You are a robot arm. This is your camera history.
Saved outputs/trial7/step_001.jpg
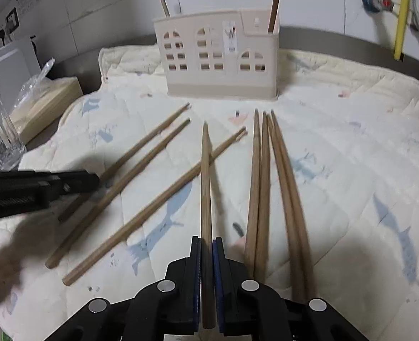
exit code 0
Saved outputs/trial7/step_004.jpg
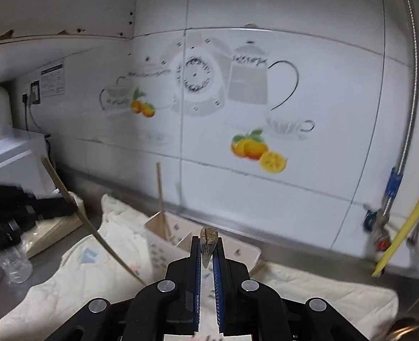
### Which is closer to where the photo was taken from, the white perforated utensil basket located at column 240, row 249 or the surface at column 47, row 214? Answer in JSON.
{"answer": "surface at column 47, row 214"}

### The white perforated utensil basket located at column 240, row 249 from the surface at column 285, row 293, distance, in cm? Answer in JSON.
{"answer_cm": 16.3}

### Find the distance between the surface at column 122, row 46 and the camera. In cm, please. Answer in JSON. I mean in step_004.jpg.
{"answer_cm": 39.1}

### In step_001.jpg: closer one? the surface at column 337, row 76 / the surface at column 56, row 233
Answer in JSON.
{"answer": "surface at column 56, row 233"}

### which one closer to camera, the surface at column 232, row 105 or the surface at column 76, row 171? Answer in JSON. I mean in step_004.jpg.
{"answer": "surface at column 232, row 105"}

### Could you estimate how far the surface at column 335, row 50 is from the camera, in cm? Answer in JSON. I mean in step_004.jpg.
{"answer_cm": 25.2}

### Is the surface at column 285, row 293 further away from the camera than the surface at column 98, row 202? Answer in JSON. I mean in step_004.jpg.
{"answer": false}

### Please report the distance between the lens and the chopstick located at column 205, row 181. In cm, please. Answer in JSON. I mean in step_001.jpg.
{"answer_cm": 17.8}

